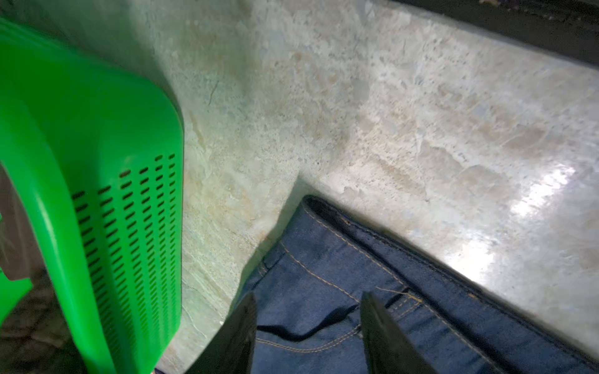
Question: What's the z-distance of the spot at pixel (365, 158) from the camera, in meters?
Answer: 0.126 m.

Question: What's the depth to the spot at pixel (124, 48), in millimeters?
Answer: 158 mm.

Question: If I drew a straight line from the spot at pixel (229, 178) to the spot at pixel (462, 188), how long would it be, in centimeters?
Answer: 15.6 cm.

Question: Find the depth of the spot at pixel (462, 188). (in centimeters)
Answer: 11.4 cm.

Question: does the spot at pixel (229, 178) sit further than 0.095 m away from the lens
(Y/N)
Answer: Y.

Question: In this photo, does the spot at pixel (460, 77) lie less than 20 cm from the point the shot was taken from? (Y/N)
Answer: Y.

